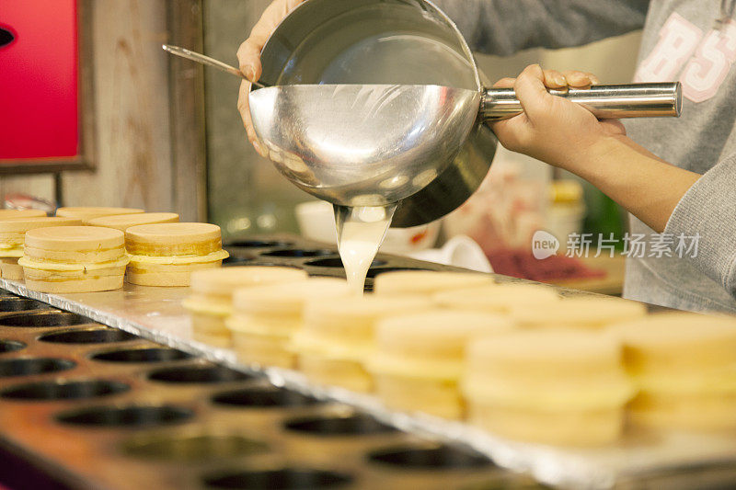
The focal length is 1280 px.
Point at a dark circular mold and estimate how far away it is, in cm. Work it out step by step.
Position in the image: (192, 447)
Edge pixels: (122, 449), (268, 447)
Size in pixels = sqrt((268 - 122)^2 + (449 - 447)^2) = 146 px
True size ≈ 7.0 cm
Distance = focal length * true size / size in pixels = 1280 * 7.0 / 146 = 61.4 cm
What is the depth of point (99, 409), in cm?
65.2
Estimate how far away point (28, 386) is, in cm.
68.9
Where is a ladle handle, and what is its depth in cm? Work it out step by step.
Position in the image: (596, 100)
Edge pixels: (480, 106), (681, 98)
Size in pixels = sqrt((681 - 480)^2 + (106 - 98)^2) = 201 px
True size ≈ 13.2 cm
Distance = focal length * true size / size in pixels = 1280 * 13.2 / 201 = 84.1 cm
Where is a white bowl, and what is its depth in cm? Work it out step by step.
Position in the image: (395, 237)
Edge pixels: (297, 217), (435, 241)
Size in pixels = sqrt((435 - 297)^2 + (241 - 217)^2) = 140 px
True size ≈ 16.2 cm
Distance = focal length * true size / size in pixels = 1280 * 16.2 / 140 = 148.1 cm
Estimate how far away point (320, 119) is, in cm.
82.5
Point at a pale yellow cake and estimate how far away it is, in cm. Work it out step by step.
Position in the image: (548, 386)
Edge pixels: (464, 379), (631, 393)
Size in pixels = sqrt((631 - 464)^2 + (393 - 379)^2) = 168 px
True size ≈ 8.0 cm
Distance = focal length * true size / size in pixels = 1280 * 8.0 / 168 = 61.0 cm
